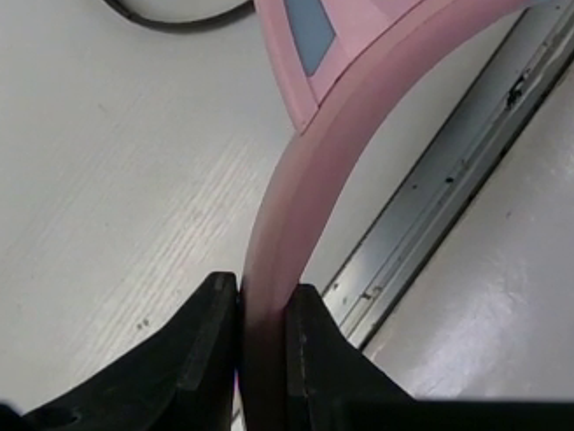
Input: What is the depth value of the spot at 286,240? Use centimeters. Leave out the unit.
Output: 12.6
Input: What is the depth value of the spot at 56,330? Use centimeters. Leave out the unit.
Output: 45.5
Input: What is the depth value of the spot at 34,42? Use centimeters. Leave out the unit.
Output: 44.6
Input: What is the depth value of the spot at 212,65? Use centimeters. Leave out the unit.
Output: 44.0
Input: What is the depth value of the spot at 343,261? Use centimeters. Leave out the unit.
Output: 44.5
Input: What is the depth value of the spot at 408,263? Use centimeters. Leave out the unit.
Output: 44.2
